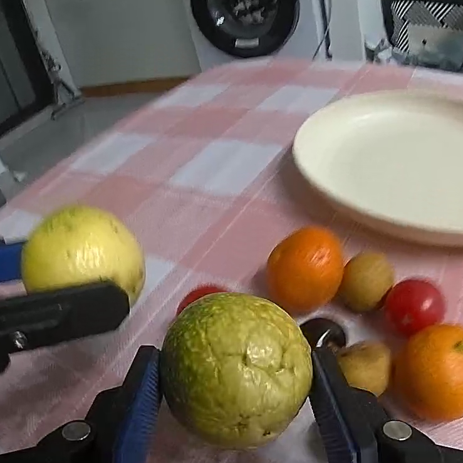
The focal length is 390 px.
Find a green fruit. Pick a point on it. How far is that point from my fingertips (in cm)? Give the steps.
Where the fingertips would meet: pixel (238, 372), depth ≈ 12.9 cm
Green fruit: pixel (236, 368), depth ≈ 9.1 cm
Ahead = object depth - fingertip depth = 9.1 - 12.9 = -3.8 cm
Right of the fingertips ≈ -0.1 cm
Down from the fingertips ≈ -1.2 cm
Total distance = sqrt(ahead^2 + right^2 + down^2) = sqrt((-3.8)^2 + (-0.1)^2 + (-1.2)^2) = 4.0 cm
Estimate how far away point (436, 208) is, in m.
0.219
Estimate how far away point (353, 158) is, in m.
0.272
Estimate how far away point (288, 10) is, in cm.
120.4
